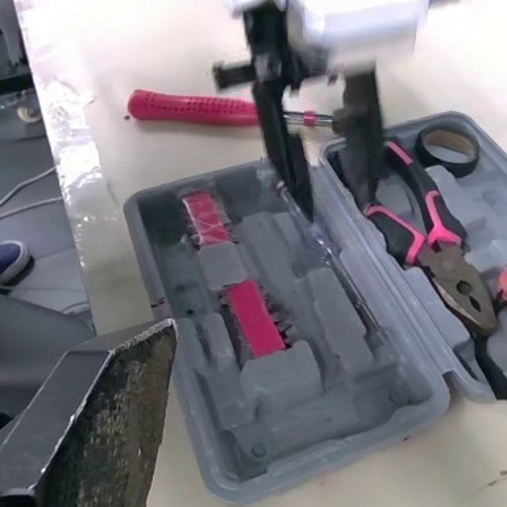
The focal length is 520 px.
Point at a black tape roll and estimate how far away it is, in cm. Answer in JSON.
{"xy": [440, 136], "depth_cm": 34.6}
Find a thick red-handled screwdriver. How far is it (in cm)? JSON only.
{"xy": [148, 106], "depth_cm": 38.3}
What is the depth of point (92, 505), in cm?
6.4
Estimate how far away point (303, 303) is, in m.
0.28
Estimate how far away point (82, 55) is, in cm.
44.6
